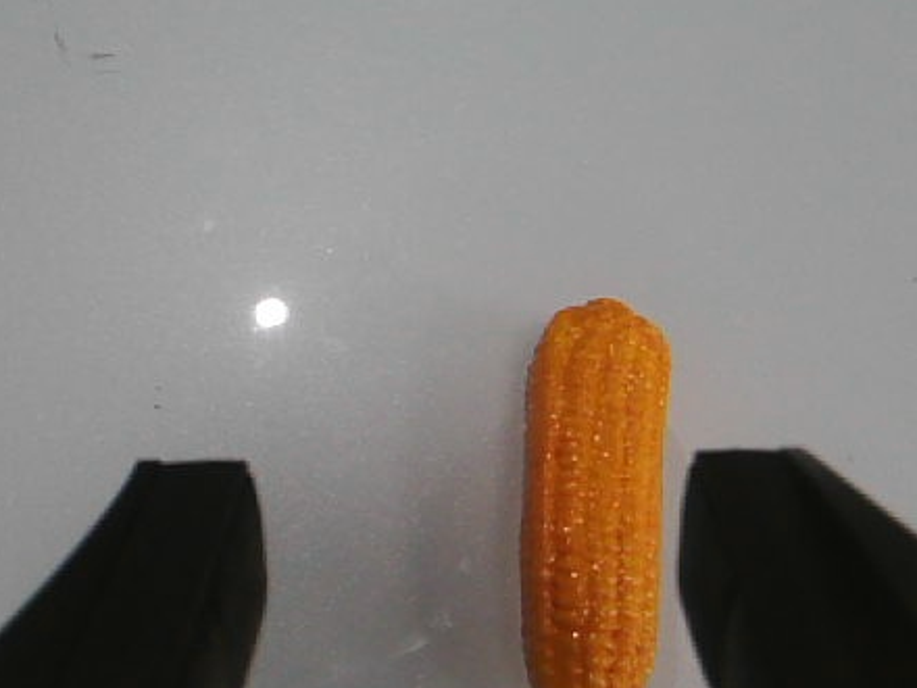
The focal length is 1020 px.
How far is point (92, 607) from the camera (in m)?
0.086
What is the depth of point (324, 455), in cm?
34.7
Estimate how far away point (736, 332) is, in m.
0.378
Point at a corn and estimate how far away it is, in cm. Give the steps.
Position in the image: (590, 536)
Opposite edges: (521, 525), (660, 532)
Span in pixels = sqrt((660 - 521)^2 + (532 - 525)^2) = 139 px
True span ≈ 4.0 cm
Distance = focal length * true span / span in pixels = 1020 * 4.0 / 139 = 29.4 cm
